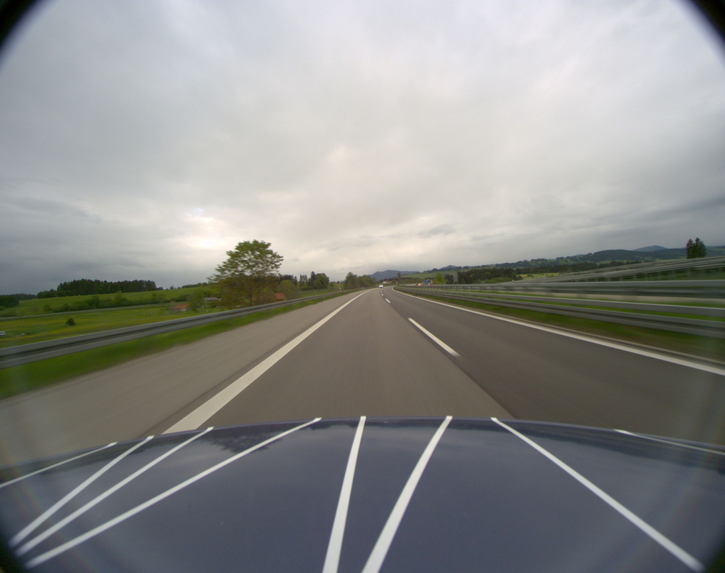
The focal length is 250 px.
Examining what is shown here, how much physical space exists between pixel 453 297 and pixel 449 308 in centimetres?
340

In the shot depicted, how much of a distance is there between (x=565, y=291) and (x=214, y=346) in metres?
15.0

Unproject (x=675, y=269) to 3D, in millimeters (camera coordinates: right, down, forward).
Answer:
(59385, -3764, 48474)

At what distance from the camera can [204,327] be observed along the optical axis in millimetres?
8575

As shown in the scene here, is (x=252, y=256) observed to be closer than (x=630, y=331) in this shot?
No

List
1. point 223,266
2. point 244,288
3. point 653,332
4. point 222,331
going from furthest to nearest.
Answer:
point 244,288 > point 223,266 > point 222,331 > point 653,332

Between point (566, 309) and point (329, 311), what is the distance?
12.3 metres

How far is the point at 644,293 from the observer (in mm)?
8712

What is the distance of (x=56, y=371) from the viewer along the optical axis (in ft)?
17.3

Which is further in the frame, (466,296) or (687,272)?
(687,272)

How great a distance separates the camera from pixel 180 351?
709 centimetres

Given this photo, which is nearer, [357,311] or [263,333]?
[263,333]

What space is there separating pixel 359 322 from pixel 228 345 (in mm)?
5496

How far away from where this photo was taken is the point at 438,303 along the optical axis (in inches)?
840

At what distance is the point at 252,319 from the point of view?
1252cm

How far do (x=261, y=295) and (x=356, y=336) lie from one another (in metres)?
22.0

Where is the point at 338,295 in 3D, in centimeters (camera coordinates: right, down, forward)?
(-405, 97, 4103)

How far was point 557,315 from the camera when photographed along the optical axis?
867 cm

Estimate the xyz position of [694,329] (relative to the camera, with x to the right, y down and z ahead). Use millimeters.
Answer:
(6505, 791, 5004)

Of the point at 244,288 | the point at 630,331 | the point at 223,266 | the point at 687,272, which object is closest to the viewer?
the point at 630,331

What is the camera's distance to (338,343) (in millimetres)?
7504

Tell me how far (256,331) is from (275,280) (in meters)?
20.6

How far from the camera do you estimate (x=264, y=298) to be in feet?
88.7
